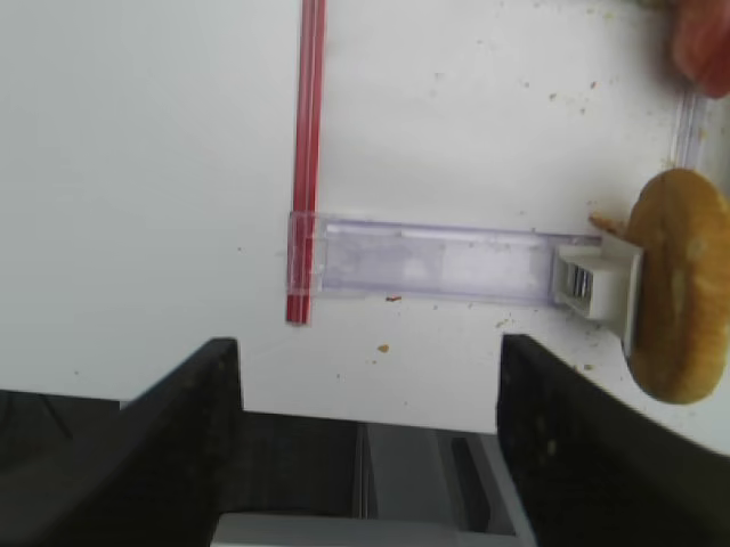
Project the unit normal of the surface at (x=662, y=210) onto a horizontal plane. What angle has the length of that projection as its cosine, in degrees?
3°
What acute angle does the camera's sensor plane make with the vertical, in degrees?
77°
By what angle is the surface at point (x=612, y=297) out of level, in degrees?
18°
